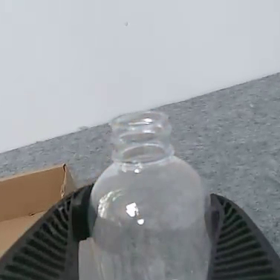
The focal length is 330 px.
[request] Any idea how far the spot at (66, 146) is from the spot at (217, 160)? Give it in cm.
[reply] 22.9 centimetres
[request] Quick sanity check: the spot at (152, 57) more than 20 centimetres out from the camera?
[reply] yes
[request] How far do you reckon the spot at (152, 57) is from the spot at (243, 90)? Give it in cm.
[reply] 13.0 centimetres
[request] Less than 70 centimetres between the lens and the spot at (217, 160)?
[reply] yes
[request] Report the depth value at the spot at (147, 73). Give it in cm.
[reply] 46.9 centimetres
